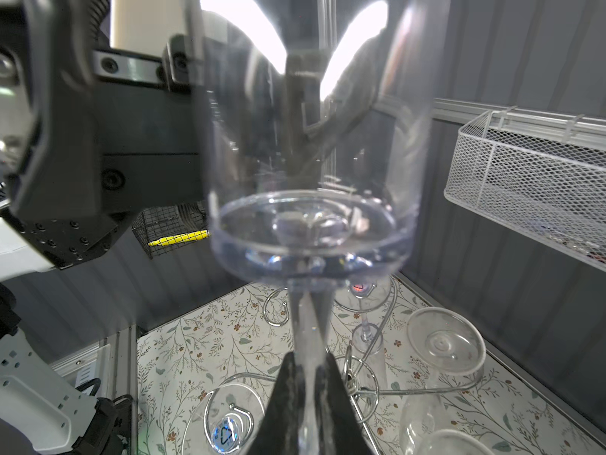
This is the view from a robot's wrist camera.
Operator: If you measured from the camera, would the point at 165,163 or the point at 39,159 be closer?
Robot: The point at 39,159.
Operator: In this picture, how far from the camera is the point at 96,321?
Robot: 69.9 centimetres.
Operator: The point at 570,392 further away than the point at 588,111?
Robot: Yes.
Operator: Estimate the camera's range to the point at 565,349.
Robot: 46.2 centimetres.
